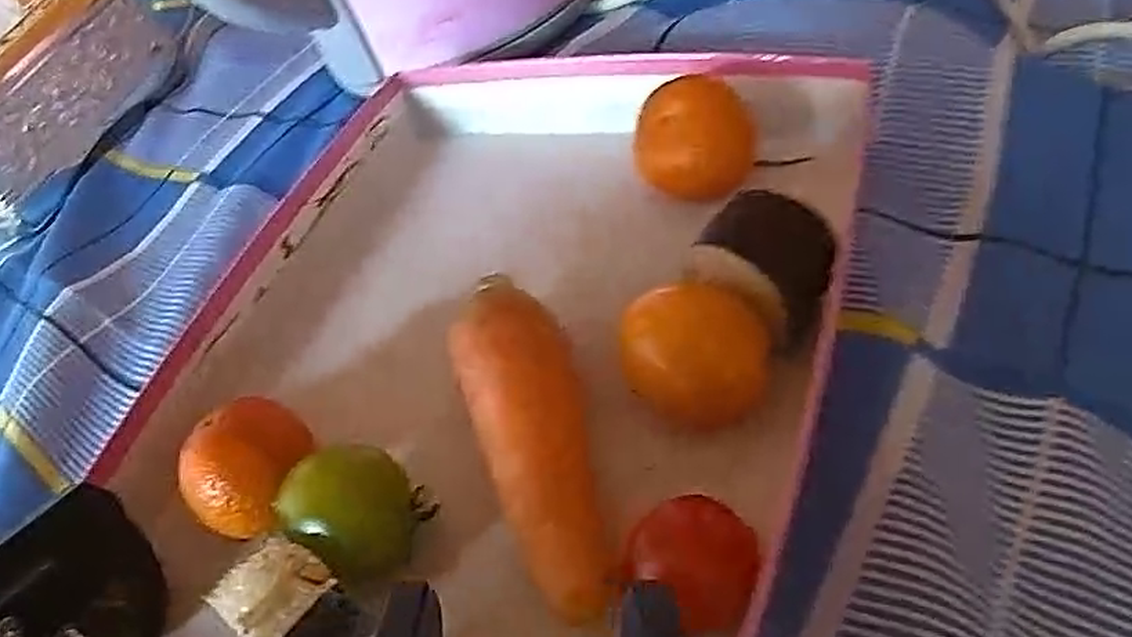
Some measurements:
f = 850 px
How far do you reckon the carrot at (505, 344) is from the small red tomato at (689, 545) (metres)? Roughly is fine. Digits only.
0.07
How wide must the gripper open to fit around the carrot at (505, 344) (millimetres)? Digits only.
25
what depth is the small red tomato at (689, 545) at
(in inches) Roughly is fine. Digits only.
7
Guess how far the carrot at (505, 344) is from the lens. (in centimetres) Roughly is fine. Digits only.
21
